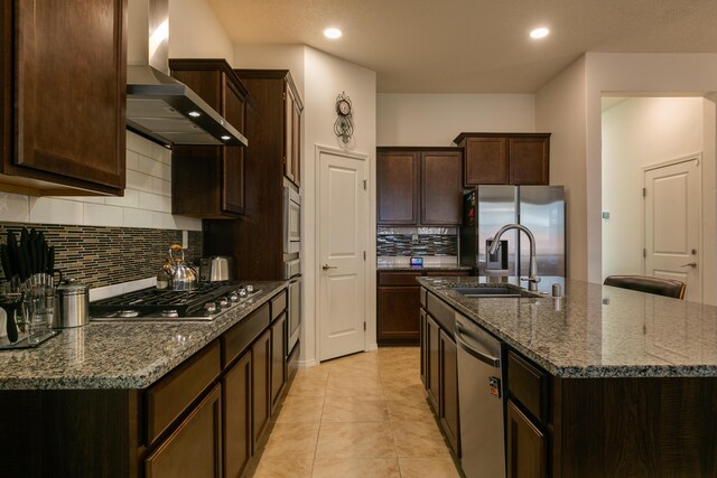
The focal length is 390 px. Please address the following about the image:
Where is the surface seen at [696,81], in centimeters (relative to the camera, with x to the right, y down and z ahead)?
(343, -160, 394)

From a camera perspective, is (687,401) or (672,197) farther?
(672,197)

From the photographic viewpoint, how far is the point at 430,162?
4.61 metres

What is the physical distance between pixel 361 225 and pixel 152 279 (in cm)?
228

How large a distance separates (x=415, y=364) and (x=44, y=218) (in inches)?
124

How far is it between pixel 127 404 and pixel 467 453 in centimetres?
142

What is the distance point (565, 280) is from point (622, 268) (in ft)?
11.2

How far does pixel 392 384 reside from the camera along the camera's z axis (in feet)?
10.5

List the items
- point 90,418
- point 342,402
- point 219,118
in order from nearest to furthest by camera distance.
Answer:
point 90,418 → point 219,118 → point 342,402

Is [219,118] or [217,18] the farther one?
[217,18]

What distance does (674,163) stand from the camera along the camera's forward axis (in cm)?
446

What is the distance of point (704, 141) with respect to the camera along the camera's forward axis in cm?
406

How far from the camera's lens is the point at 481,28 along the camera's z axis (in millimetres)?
3494

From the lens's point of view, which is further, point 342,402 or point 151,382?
point 342,402

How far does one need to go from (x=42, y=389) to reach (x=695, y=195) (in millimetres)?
5508

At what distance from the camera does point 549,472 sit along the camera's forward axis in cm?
99

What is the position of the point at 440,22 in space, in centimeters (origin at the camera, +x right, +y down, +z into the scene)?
(72, -190, 340)

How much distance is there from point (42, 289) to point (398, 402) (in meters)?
2.33

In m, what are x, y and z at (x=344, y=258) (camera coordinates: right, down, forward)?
(-0.14, 0.19, 3.97)

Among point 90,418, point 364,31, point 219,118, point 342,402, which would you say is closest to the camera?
point 90,418

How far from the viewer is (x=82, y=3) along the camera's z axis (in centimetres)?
112

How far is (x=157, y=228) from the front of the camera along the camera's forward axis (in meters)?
2.28

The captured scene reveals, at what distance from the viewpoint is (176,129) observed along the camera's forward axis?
1998 mm
